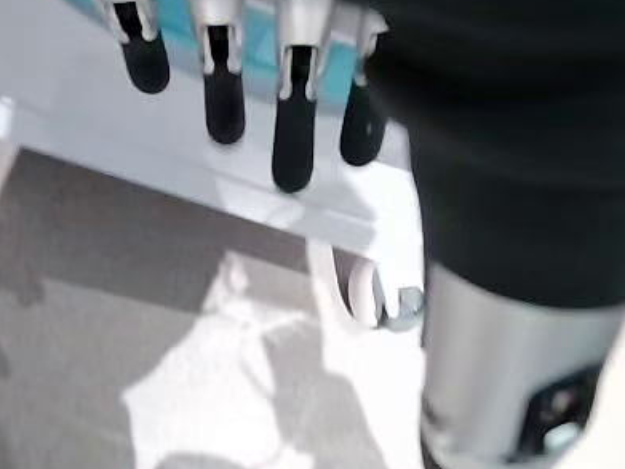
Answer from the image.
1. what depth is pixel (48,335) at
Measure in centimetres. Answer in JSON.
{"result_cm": 48.5}
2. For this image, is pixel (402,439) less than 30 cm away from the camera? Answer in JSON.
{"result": false}
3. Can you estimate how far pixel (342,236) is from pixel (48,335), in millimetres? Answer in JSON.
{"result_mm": 325}
